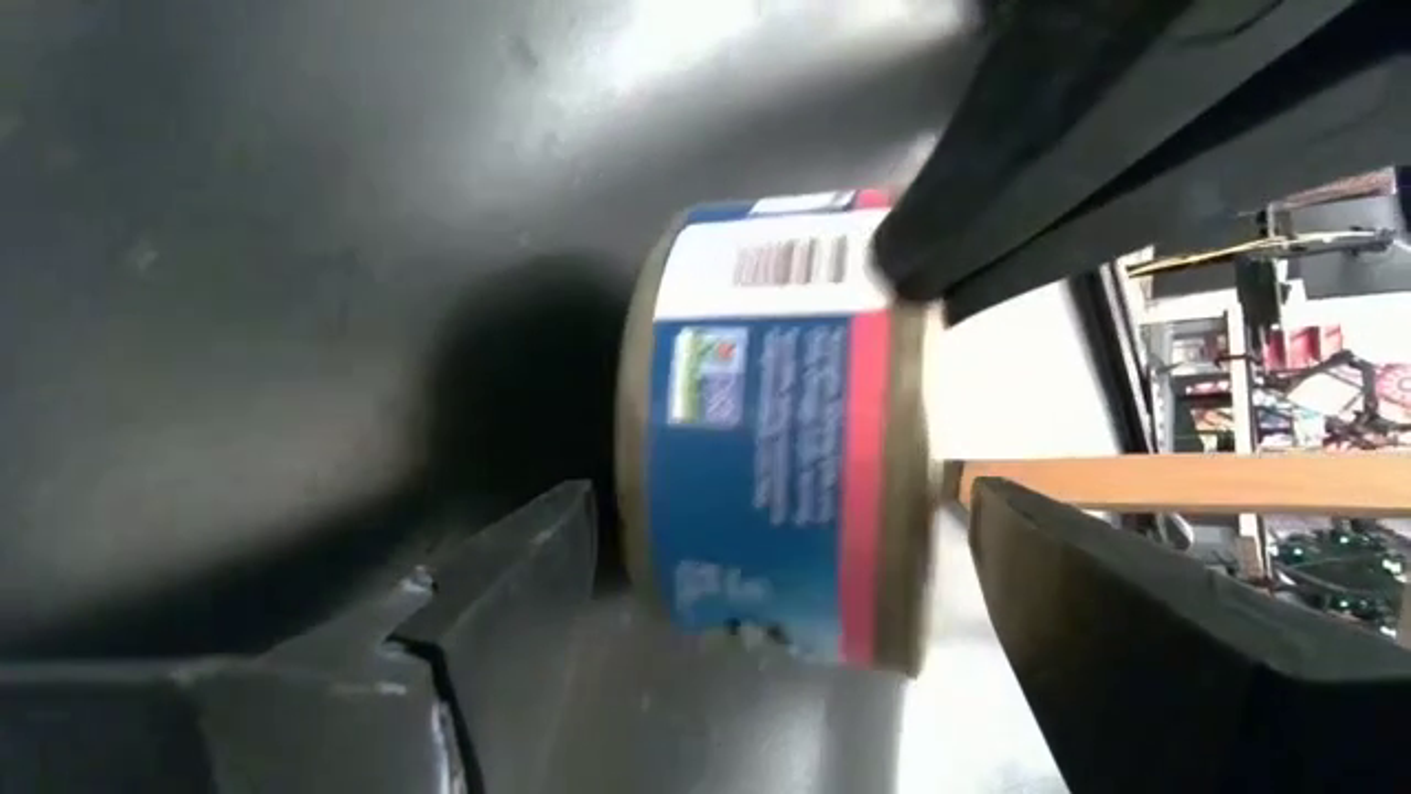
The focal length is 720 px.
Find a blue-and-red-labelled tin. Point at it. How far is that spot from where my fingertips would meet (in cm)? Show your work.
Where the fingertips would meet: at (771, 520), depth ≈ 10.9 cm
Blue-and-red-labelled tin: at (772, 415), depth ≈ 9.5 cm
Forward = object depth − fingertip depth = 9.5 − 10.9 = -1.4 cm
Right of the fingertips ≈ -0.1 cm
Down from the fingertips ≈ -1.6 cm
Distance = √(forward² + right² + down²) = √((-1.4)² + (-0.1)² + (-1.6)²) = 2.1 cm
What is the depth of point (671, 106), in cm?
17.2
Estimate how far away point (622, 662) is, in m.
0.145
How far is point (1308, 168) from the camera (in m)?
0.081
